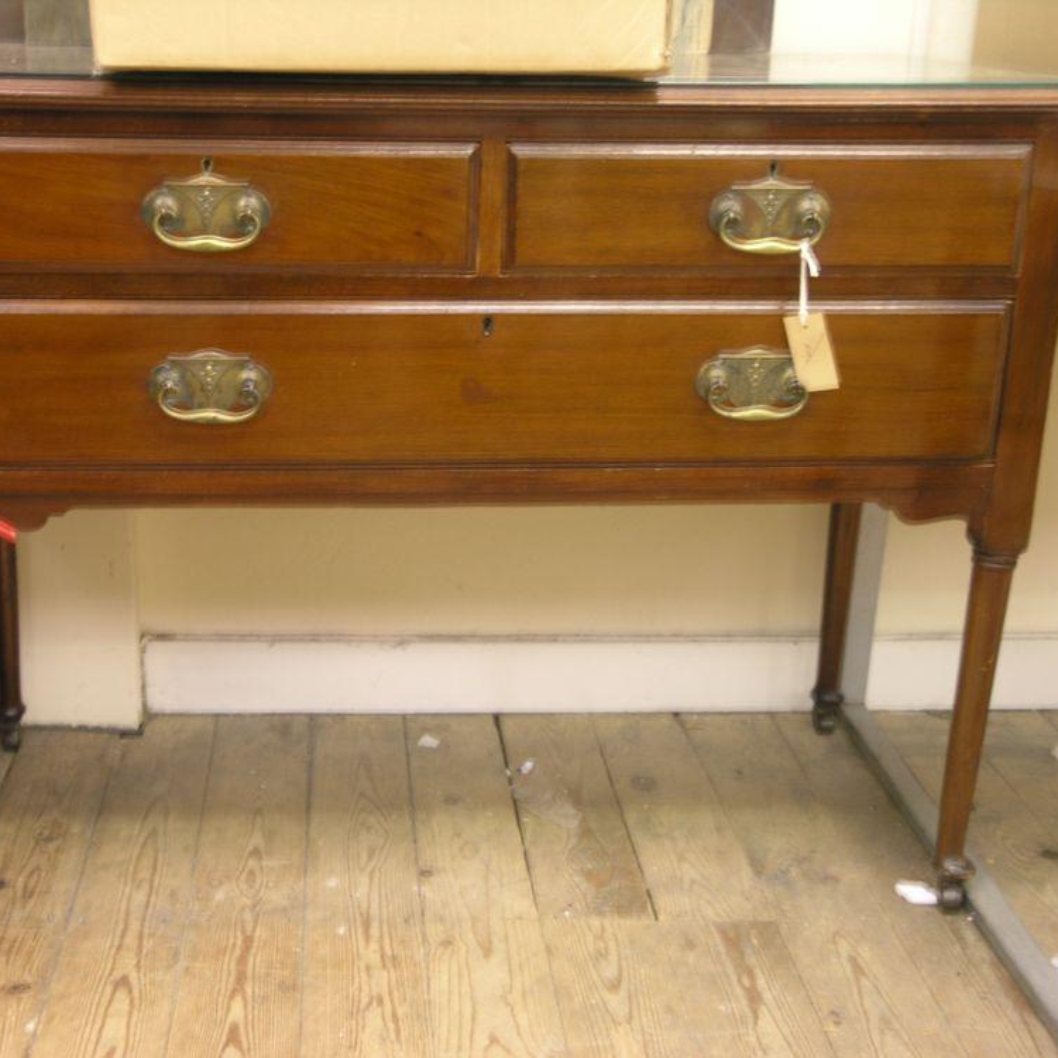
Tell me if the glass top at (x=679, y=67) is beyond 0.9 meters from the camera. Yes.
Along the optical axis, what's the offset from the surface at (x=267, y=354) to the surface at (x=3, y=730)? 0.54 meters.
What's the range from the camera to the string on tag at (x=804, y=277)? 2.01 meters.
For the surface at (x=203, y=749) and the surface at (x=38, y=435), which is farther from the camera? The surface at (x=203, y=749).
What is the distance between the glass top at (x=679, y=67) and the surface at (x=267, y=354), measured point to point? 0.50 meters.
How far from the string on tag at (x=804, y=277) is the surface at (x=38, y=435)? 0.65 meters.
